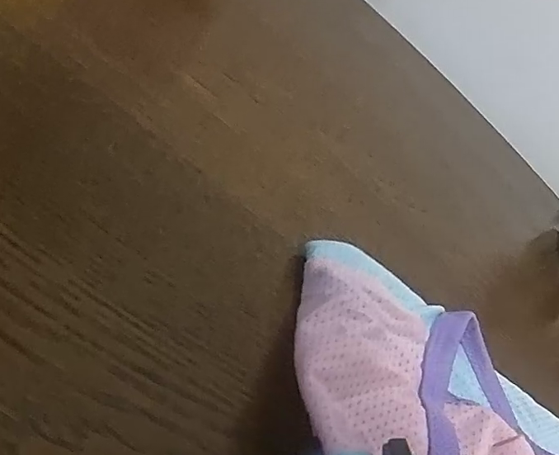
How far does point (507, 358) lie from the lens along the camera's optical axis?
31.0cm

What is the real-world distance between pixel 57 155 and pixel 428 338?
148 millimetres

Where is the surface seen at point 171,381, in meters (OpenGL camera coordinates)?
(-0.030, -0.041, -0.160)

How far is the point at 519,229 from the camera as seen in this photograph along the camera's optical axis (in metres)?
0.476

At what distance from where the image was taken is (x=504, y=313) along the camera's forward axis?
34.2 centimetres

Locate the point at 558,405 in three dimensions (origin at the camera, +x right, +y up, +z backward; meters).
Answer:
(0.163, -0.102, -0.322)

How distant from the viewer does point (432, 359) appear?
21.7cm

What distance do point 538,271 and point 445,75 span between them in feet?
0.948

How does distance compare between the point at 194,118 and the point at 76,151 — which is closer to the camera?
the point at 76,151

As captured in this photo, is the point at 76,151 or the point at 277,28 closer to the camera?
the point at 76,151

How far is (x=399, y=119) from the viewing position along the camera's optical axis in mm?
427

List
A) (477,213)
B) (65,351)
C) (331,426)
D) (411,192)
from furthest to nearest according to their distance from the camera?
(477,213) > (411,192) > (331,426) > (65,351)

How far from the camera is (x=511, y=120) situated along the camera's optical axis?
66.1 cm

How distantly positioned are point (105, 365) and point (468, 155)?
415 millimetres

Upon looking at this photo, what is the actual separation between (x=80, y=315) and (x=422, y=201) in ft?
0.820

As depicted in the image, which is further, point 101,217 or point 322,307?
point 322,307

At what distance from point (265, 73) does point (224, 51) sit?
2.7 centimetres

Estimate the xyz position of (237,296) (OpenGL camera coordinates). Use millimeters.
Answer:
(-14, -22, -199)

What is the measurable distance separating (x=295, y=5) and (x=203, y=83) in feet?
0.634

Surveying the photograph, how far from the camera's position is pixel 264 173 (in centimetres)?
25.8

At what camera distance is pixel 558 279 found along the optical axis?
1.549 feet

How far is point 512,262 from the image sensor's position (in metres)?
0.410

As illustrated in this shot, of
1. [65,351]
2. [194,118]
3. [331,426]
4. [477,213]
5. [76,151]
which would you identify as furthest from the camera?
[477,213]
